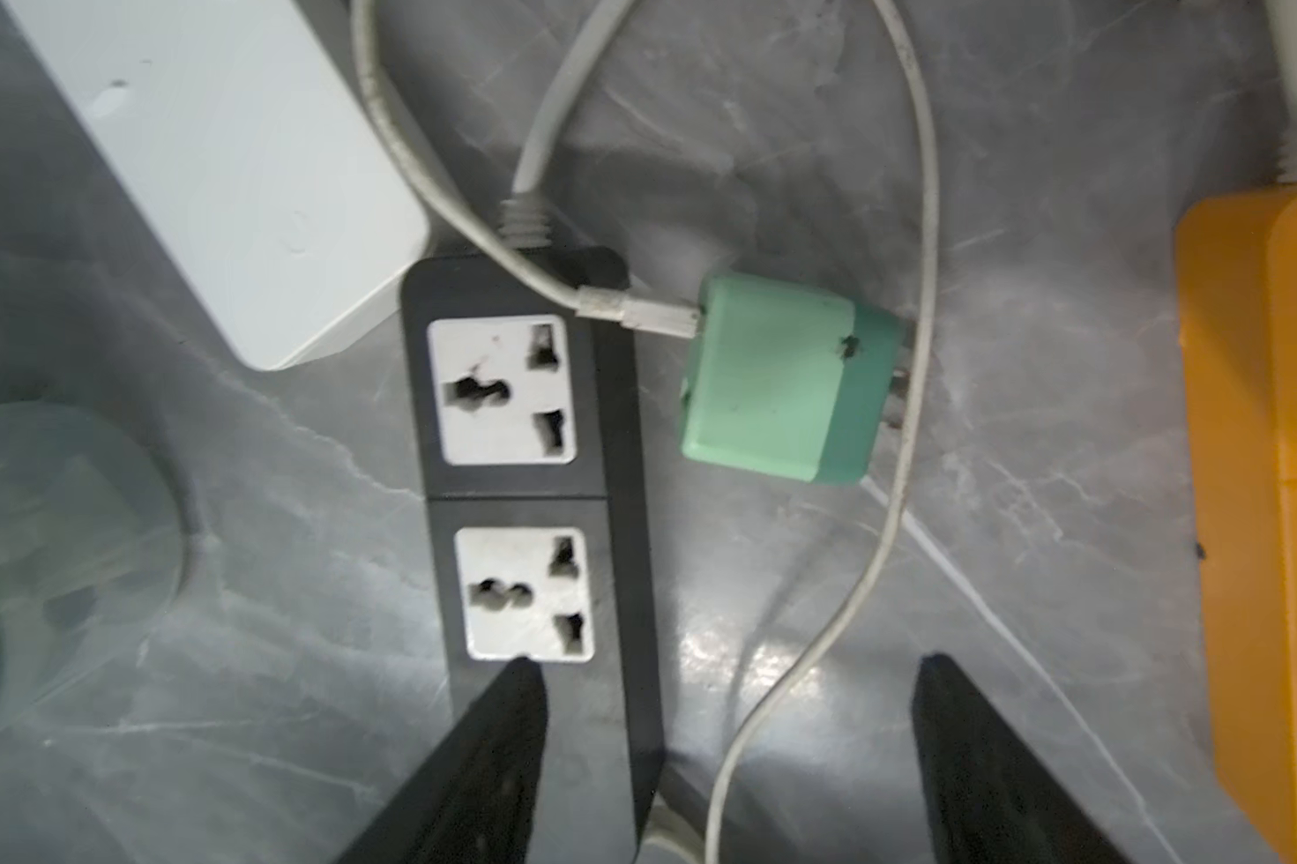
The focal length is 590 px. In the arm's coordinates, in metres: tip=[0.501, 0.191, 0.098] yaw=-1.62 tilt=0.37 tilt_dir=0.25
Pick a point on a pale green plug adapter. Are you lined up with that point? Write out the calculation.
Pale green plug adapter: at (794, 353)
Where the gripper would land: (747, 504)
Gap right in the image: about 0.013 m
Gap up in the image: about 0.046 m
Image right, in the arm's axes = (cos(yaw), sin(yaw)) = (cos(-1.62), sin(-1.62)) = (-0.049, -0.999)
Image up, in the arm's axes = (-sin(yaw), cos(yaw)) = (0.999, -0.049)
Move = gap right * image right + gap up * image up = 0.013 * (-0.049, -0.999) + 0.046 * (0.999, -0.049) = (0.045, -0.015) m
New position = tip + move = (0.501, 0.191) + (0.045, -0.015) = (0.546, 0.176) m
Distance to move = sqrt(0.045^2 + (-0.015)^2) = 0.047 m
Lined up (within 0.02 m)? 0.047 >= 0.02, so no
